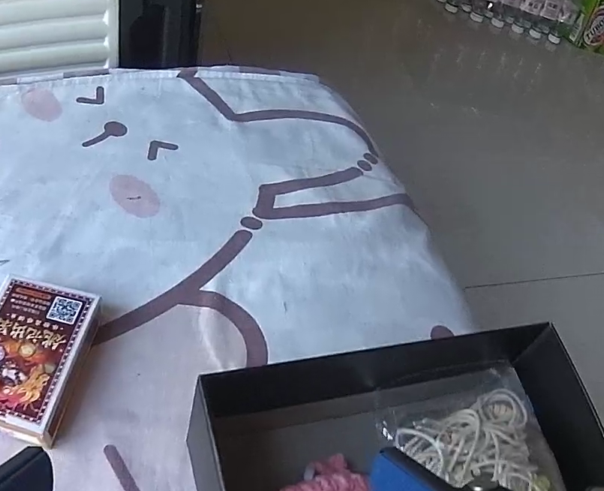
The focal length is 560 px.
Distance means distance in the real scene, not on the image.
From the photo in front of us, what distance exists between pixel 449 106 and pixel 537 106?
0.840 feet

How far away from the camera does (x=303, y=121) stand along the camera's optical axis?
475 millimetres

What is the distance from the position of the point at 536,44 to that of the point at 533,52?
0.221 feet

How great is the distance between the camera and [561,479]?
0.824ft

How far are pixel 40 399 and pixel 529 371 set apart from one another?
0.261 m

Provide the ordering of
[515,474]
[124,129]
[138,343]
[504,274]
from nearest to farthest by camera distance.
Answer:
[515,474]
[138,343]
[124,129]
[504,274]

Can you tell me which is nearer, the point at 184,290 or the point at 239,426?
the point at 239,426

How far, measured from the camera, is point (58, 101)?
0.424 meters

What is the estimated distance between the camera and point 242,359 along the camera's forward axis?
0.309 metres

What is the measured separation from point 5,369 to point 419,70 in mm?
905

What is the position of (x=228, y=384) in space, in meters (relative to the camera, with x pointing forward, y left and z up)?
(0.230, 0.031, -0.059)

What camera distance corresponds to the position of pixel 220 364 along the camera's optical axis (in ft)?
0.995

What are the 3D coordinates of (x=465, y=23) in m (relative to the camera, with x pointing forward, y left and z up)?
(1.233, -0.400, 0.538)

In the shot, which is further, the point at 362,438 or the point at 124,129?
the point at 124,129

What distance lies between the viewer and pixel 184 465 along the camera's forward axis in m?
0.260

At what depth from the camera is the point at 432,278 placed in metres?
0.391

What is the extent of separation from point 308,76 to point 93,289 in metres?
0.312

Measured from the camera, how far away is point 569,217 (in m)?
0.807

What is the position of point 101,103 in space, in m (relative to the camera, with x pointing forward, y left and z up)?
(0.434, 0.160, 0.122)

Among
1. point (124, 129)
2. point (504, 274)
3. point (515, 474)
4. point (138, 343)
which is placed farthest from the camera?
point (504, 274)

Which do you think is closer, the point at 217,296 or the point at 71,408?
the point at 71,408

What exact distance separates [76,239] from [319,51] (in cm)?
70.2

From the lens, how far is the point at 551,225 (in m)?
0.776
